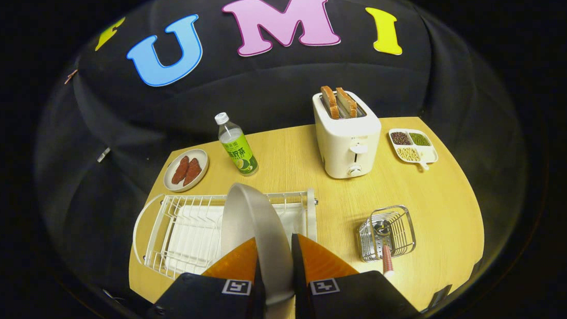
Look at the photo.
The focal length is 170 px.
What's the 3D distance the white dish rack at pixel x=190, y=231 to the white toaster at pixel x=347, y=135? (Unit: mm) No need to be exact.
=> around 447 mm
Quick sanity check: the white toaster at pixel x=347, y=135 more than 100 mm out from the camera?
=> yes
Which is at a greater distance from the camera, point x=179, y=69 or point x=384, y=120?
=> point x=384, y=120
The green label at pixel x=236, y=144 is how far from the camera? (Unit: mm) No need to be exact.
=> around 383 mm
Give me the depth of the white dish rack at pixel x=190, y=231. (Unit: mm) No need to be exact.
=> around 349 mm
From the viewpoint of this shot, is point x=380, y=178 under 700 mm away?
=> yes
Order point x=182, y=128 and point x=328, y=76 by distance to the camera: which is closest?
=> point x=328, y=76
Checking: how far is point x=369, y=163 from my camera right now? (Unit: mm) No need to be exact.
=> around 359 mm
